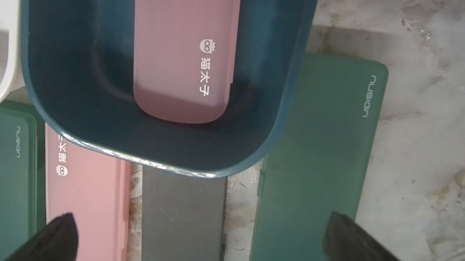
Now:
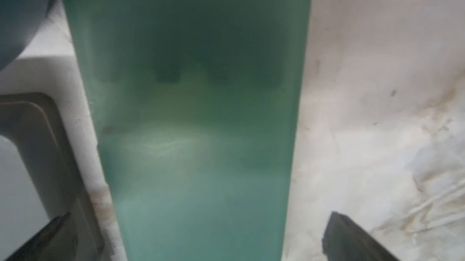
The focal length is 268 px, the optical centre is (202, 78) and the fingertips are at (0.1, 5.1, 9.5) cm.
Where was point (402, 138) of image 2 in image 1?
[418, 211]
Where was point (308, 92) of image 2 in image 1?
[366, 171]
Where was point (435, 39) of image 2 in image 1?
[435, 157]
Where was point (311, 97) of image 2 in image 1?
[367, 174]
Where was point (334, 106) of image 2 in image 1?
[380, 182]
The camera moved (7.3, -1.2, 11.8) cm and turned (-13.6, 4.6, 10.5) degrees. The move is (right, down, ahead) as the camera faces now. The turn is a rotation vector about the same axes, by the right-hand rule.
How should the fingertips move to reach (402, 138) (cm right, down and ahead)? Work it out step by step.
Same point in image 1: (418, 211)
Lens distortion: small, but non-square pixels can throw off triangulation
Depth by eye ≈ 12.2 cm
Right of the camera ≈ 9.2 cm
Down from the camera ≈ 2.6 cm
Offset = (right, down, depth) - fingertips = (9.2, 2.6, 12.2) - (0.1, 5.1, 9.5) = (9.1, -2.5, 2.7) cm
If I closed now, would that point be between the fingertips? no
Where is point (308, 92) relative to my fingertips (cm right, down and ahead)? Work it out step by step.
Same point in image 1: (366, 171)
Lens distortion: small
Corrected for the turn = (366, 171) rotated by (13.6, -4.6, -10.5) degrees = (340, 75)
Shift in x = 340 - 308 = 32 px
Pixels from centre = 340 - 202 = 138 px
Depth = (focal length * move right - pixels from centre * move ahead) / shift = (268 * 7.3 - 138 * 11.8) / 32 = (1956.4 - 1628.4) / 32 = 328 / 32 = 10.2 cm
Right of the camera = (x - centre x) * depth / focal length = (308 - 202) * 10.2 / 268 = 4.0 cm
Down from the camera = (y - centre y) * depth / focal length = (92 - 78) * 10.2 / 268 = 0.5 cm
Offset = (right, down, depth) - fingertips = (4.0, 0.5, 10.2) - (0.1, 5.1, 9.5) = (3.9, -4.6, 0.7) cm
If I closed now, would that point be between the fingertips? no
